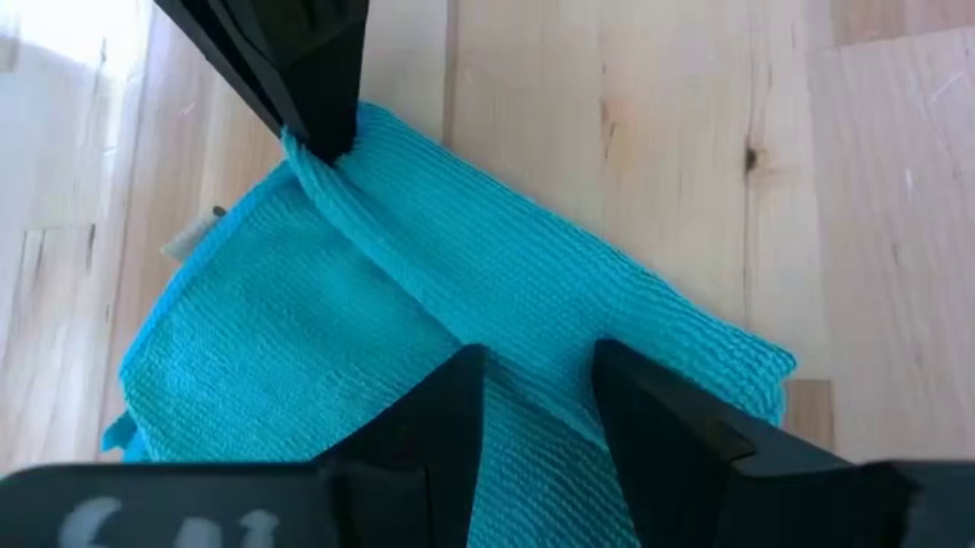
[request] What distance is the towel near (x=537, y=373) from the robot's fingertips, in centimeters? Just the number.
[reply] 0.2
